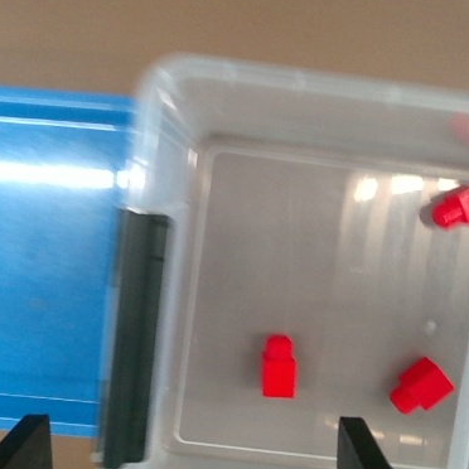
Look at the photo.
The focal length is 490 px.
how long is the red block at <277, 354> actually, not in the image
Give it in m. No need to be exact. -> roughly 0.06 m
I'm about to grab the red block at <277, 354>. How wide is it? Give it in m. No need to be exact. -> roughly 0.03 m
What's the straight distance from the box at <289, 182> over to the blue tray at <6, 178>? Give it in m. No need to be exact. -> roughly 0.28 m
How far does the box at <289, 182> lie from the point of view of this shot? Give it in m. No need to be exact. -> roughly 0.48 m
